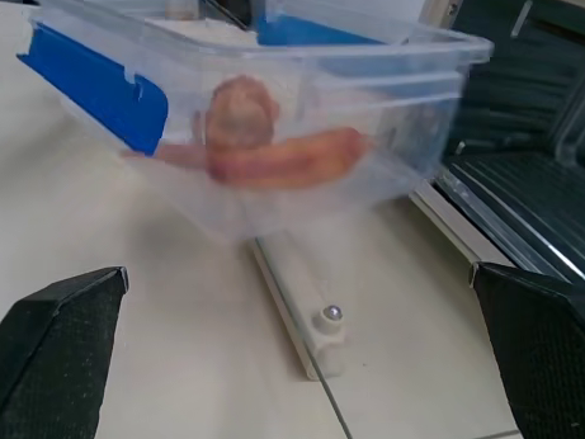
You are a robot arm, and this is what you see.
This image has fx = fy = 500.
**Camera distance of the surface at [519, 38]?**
15.4 in.

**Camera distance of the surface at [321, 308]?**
9.6 in.

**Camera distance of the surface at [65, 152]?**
14.1 in.

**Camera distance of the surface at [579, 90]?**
17.7 in.

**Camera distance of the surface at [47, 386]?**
2.6 in.

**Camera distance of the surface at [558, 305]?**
2.9 in.

